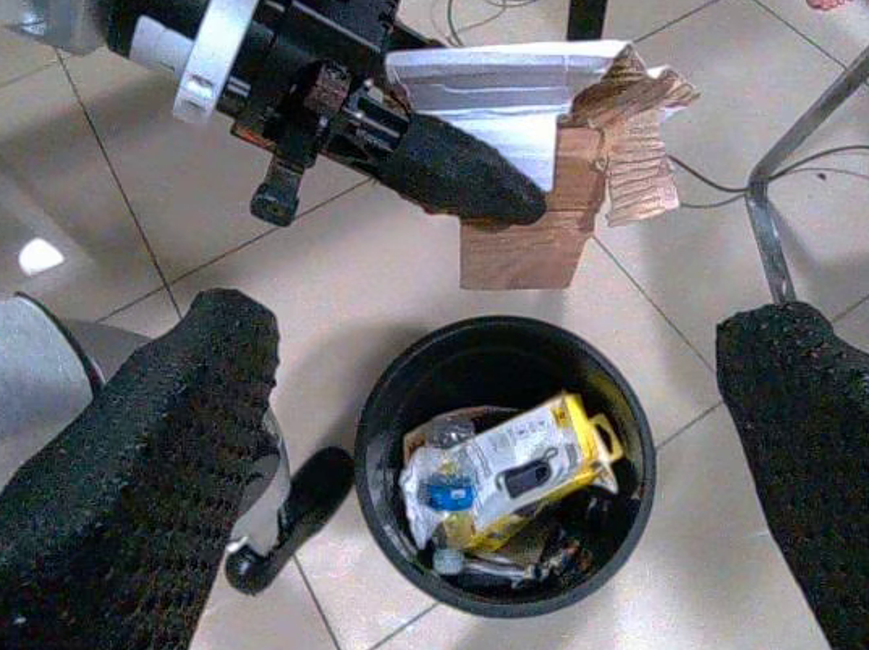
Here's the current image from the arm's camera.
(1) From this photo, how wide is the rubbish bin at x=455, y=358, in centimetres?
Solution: approximately 24.8 centimeters
